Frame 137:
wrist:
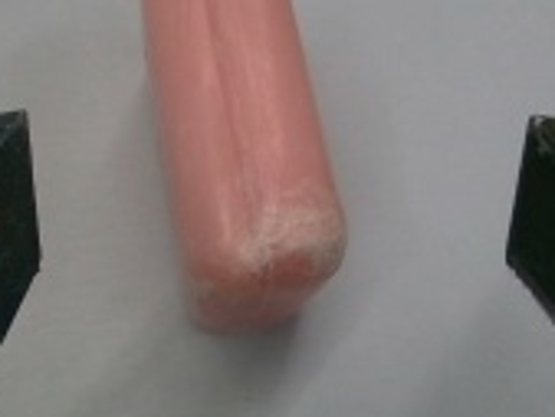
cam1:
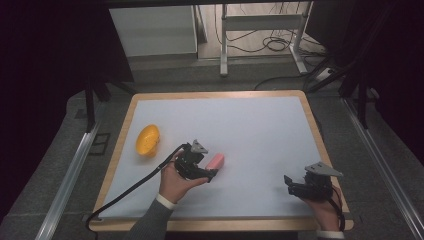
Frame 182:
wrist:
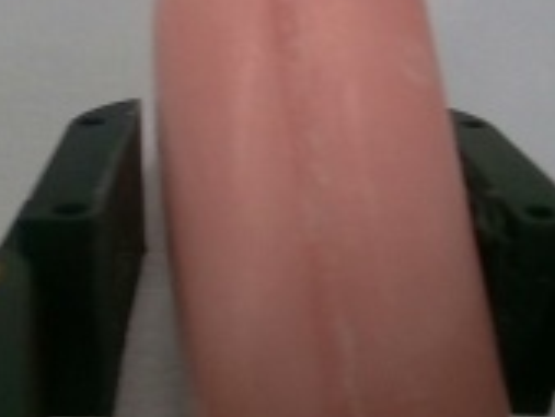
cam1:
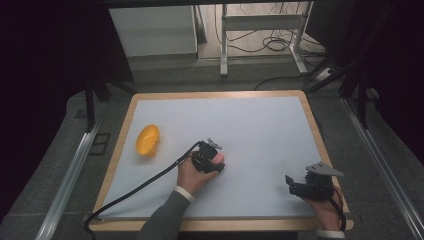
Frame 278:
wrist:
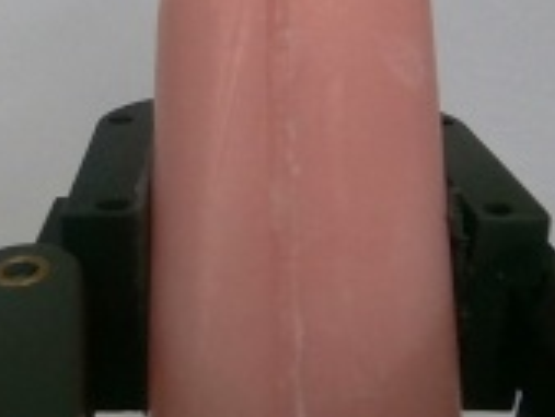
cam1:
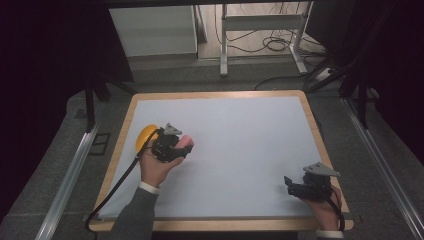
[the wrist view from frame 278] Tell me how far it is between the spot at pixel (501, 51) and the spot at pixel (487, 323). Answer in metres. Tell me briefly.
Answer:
Just about 0.179 m.
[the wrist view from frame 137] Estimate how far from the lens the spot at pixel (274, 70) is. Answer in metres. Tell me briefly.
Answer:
Approximately 0.138 m.
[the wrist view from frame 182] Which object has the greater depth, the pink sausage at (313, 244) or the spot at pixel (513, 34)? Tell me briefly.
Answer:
The spot at pixel (513, 34) is the farther one.
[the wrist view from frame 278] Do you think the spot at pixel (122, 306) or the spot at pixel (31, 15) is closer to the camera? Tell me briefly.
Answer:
The spot at pixel (122, 306) is closer to the camera.
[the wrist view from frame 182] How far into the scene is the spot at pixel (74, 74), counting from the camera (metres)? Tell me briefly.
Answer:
Its depth is about 0.122 m.
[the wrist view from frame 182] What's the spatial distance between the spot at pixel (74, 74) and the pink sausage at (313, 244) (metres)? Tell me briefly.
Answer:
Roughly 0.072 m in a straight line.
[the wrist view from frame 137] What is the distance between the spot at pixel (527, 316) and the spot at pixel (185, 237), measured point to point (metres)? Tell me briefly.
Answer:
It comes to 0.098 m.
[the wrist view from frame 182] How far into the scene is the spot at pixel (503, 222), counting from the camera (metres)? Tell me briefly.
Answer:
Somewhere near 0.078 m.
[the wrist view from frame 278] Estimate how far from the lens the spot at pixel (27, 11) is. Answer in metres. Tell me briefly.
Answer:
Close to 0.226 m.
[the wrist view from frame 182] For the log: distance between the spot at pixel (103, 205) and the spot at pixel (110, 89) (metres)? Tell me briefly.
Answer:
Close to 0.051 m.
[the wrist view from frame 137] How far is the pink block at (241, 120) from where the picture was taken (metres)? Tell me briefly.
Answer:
0.133 m.
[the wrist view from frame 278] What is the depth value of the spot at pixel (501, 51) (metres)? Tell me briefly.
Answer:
Looks like 0.238 m.
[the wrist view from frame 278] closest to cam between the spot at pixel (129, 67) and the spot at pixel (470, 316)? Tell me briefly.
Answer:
the spot at pixel (470, 316)
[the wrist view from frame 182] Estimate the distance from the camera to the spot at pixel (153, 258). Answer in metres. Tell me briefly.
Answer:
0.105 m from the camera.
